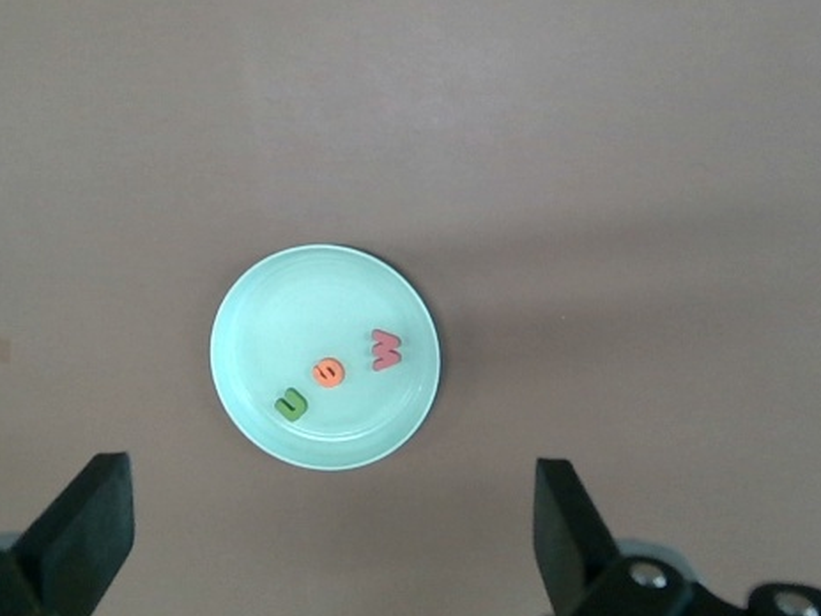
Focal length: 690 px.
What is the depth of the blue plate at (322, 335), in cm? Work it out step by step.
True span ≈ 19.8 cm
Edges: (211, 357), (439, 357)
Apparent span = 439 - 211 = 228 px
Depth = focal length × true span / apparent span = 690 × 19.8 / 228 = 59.9 cm
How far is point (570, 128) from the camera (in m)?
0.563
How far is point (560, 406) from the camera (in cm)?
58.9
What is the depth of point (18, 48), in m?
0.609
